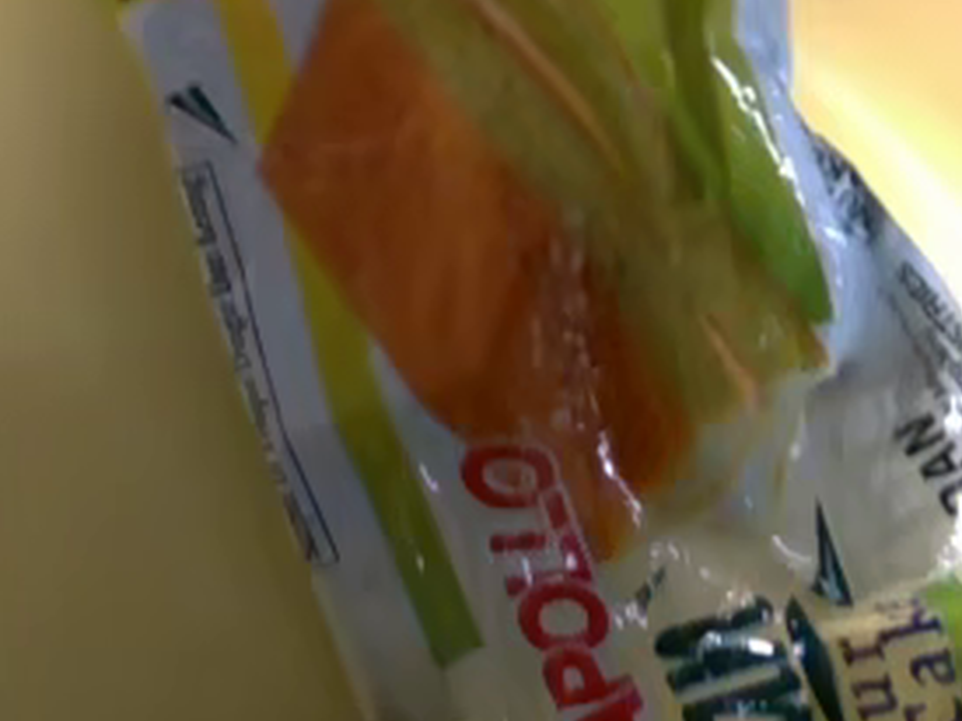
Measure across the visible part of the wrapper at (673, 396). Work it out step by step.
Real size ≈ 5.4 cm
Edges: (298, 538), (946, 293)
Size in pixels = sqrt((946 - 298)^2 + (538 - 293)^2) = 693 px
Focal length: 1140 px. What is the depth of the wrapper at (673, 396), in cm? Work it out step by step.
Depth = focal length * real size / size in pixels = 1140 * 5.4 / 693 = 8.9 cm
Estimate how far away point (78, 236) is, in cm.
9.9
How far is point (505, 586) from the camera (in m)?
0.088
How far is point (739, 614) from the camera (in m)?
0.087
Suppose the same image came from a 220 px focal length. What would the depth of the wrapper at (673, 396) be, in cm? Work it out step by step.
Depth = focal length * real size / size in pixels = 220 * 5.4 / 693 = 1.7 cm
